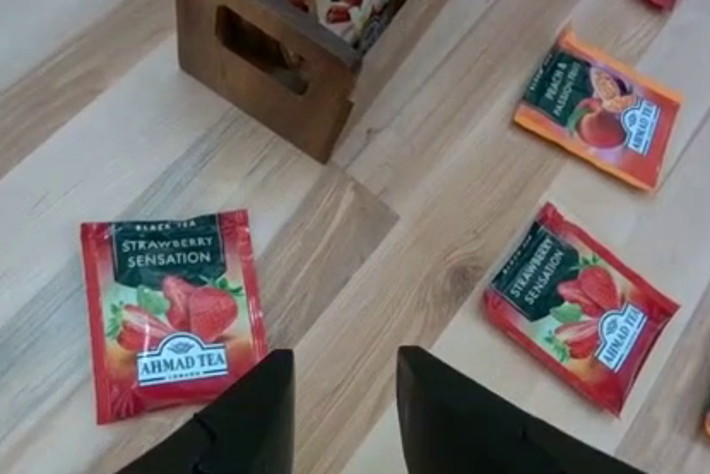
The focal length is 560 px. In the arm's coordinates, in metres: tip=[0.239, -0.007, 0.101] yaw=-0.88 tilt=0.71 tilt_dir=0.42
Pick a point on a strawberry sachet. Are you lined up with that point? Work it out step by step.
Strawberry sachet: at (170, 308)
Where the gripper would land if it went straight down: (264, 419)
Error right in the picture: about -0.037 m
Error up in the picture: about 0.040 m
Picture right, in the arm's axes = (cos(yaw), sin(yaw)) = (cos(-0.88), sin(-0.88)) = (0.637, -0.771)
Picture up, in the arm's axes = (-sin(yaw), cos(yaw)) = (0.771, 0.637)
Move = error right * picture right + error up * picture up = -0.037 * (0.637, -0.771) + 0.040 * (0.771, 0.637) = (0.007, 0.054) m
New position = tip + move = (0.239, -0.007) + (0.007, 0.054) = (0.246, 0.047) m
Length of the move = sqrt(0.007^2 + 0.054^2) = 0.054 m
Lined up (within 0.02 m)? 0.054 >= 0.02, so no
